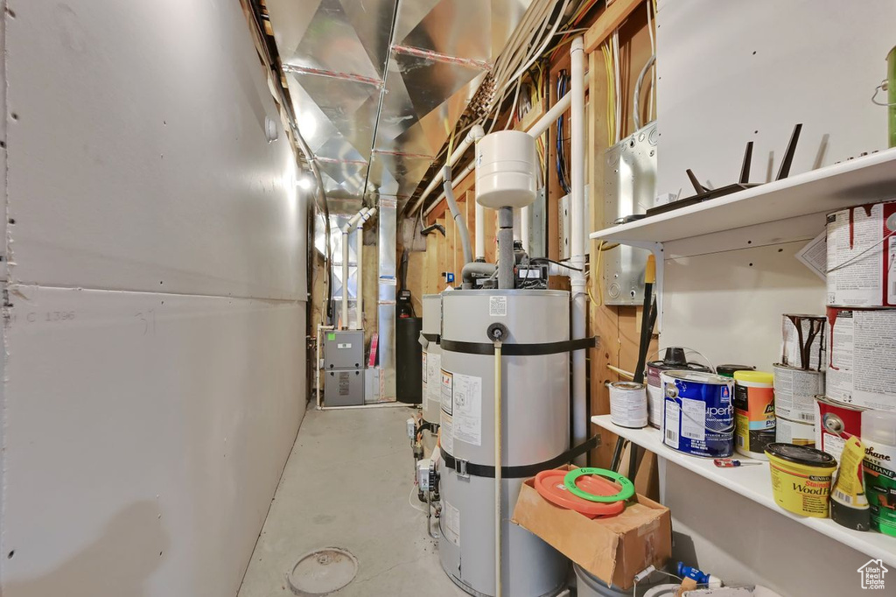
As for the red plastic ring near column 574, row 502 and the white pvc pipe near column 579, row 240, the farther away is the white pvc pipe.
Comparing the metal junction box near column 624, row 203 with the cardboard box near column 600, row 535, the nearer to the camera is the cardboard box.
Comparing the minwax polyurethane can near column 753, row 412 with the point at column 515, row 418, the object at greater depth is the point at column 515, row 418.
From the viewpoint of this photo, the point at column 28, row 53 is 65 centimetres away.
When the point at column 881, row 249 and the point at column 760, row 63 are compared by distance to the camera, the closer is the point at column 881, row 249.
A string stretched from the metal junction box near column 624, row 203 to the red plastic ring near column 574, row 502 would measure 101 centimetres.
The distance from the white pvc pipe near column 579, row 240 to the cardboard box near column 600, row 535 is 99 centimetres.
